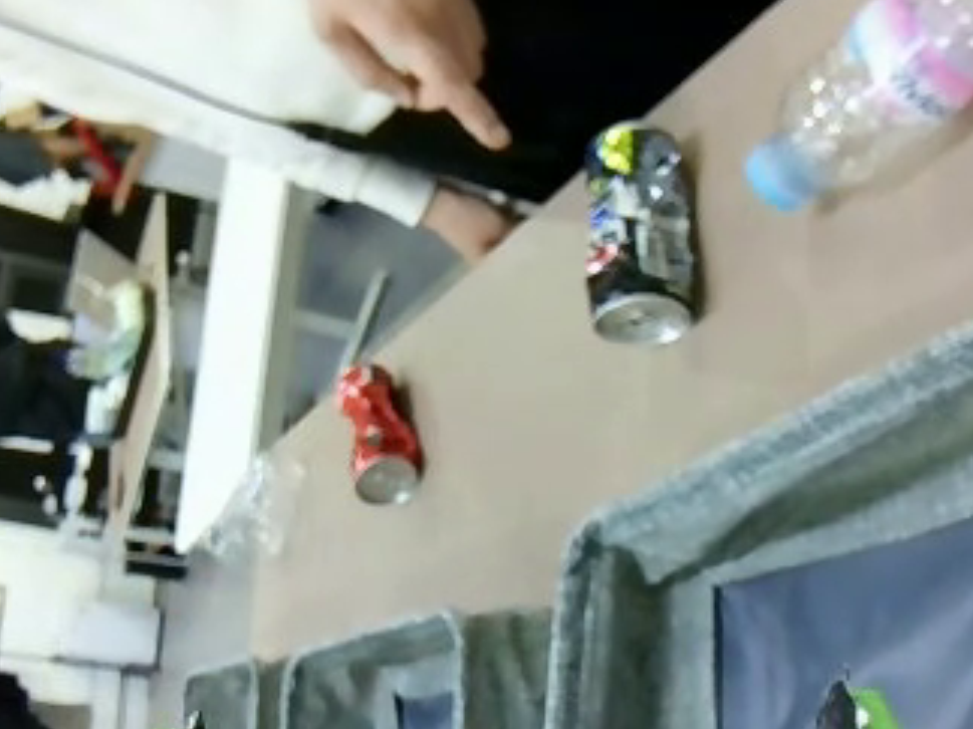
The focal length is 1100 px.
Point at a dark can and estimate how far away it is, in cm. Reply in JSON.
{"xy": [640, 188], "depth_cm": 56.8}
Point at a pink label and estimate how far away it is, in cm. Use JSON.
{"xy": [905, 61], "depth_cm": 37.6}
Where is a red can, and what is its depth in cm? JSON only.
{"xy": [384, 465], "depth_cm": 84.8}
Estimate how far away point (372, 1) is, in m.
0.549
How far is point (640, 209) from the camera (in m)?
0.563
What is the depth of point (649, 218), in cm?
55.9
